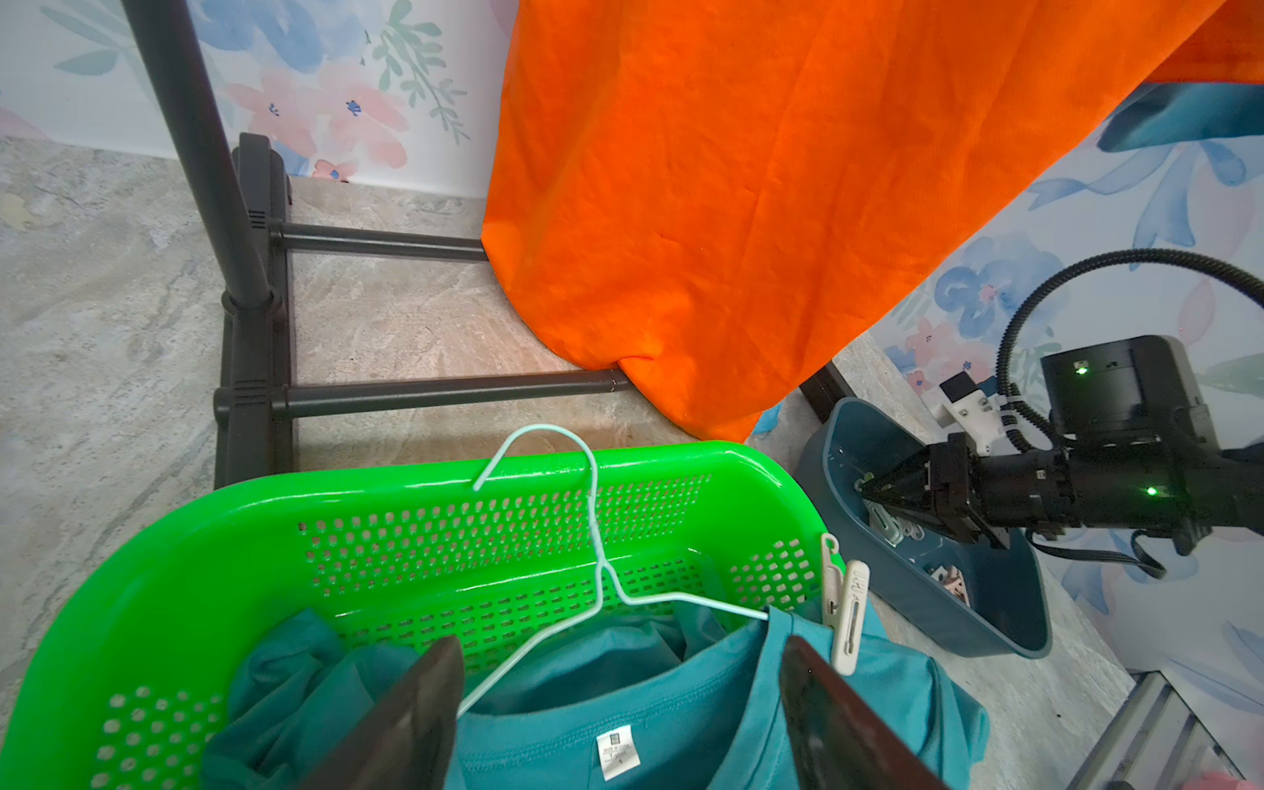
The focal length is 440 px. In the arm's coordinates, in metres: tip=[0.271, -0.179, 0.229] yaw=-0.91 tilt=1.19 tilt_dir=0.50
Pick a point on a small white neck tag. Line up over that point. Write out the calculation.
Small white neck tag: pixel (616, 750)
Where the gripper would land: (506, 726)
Gap right in the picture ≈ 0.060 m
Gap up in the picture ≈ -0.006 m
Picture right, in the arm's axes = (cos(yaw), sin(yaw)) = (cos(-0.91), sin(-0.91)) = (0.614, -0.790)
Picture up, in the arm's axes = (-sin(yaw), cos(yaw)) = (0.790, 0.614)
Move = gap right × picture right + gap up × picture up = 0.060 × (0.614, -0.790) + (-0.006) × (0.790, 0.614) = (0.032, -0.051) m
Target = tip + move = (0.271, -0.179) + (0.032, -0.051) = (0.303, -0.230) m
Distance to move = √(0.032² + (-0.051)²) = 0.060 m
Lined up before the move (within 0.02 m)? 0.060 ≥ 0.02, so no
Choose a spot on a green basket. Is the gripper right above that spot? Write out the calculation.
Green basket: pixel (415, 557)
Where the gripper would land: (506, 726)
Gap right in the picture ≈ -0.058 m
Gap up in the picture ≈ 0.074 m
Picture right, in the arm's axes = (cos(yaw), sin(yaw)) = (cos(-0.91), sin(-0.91)) = (0.614, -0.790)
Picture up, in the arm's axes = (-sin(yaw), cos(yaw)) = (0.790, 0.614)
Move = gap right × picture right + gap up × picture up = -0.058 × (0.614, -0.790) + 0.074 × (0.790, 0.614) = (0.023, 0.091) m
Target = tip + move = (0.271, -0.179) + (0.023, 0.091) = (0.294, -0.088) m
Distance to move = √(0.023² + 0.091²) = 0.094 m
Lined up (within 0.02 m)? 0.094 ≥ 0.02, so no
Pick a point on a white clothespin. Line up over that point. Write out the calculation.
White clothespin: pixel (844, 590)
Where the gripper would land: (506, 726)
Gap right in the picture ≈ 0.178 m
Gap up in the picture ≈ 0.063 m
Picture right, in the arm's axes = (cos(yaw), sin(yaw)) = (cos(-0.91), sin(-0.91)) = (0.614, -0.790)
Picture up, in the arm's axes = (-sin(yaw), cos(yaw)) = (0.790, 0.614)
Move = gap right × picture right + gap up × picture up = 0.178 × (0.614, -0.790) + 0.063 × (0.790, 0.614) = (0.159, -0.102) m
Target = tip + move = (0.271, -0.179) + (0.159, -0.102) = (0.430, -0.281) m
Distance to move = √(0.159² + (-0.102)²) = 0.189 m
Lined up before the move (within 0.02 m)? 0.189 ≥ 0.02, so no
